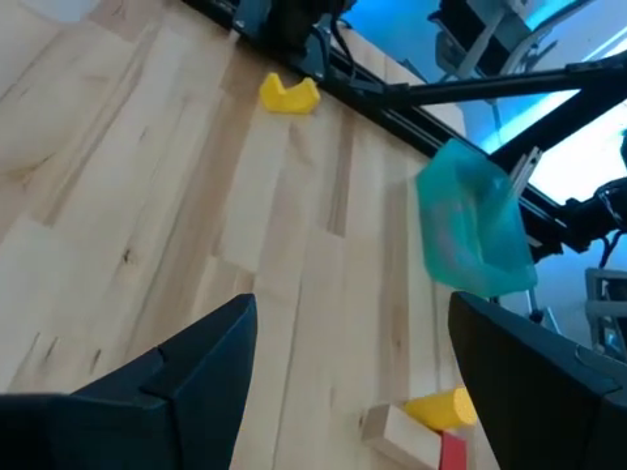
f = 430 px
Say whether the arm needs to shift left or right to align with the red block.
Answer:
right
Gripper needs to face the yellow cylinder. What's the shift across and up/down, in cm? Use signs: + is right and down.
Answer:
+9.9, +20.0
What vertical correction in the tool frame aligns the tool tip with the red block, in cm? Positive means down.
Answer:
+23.5
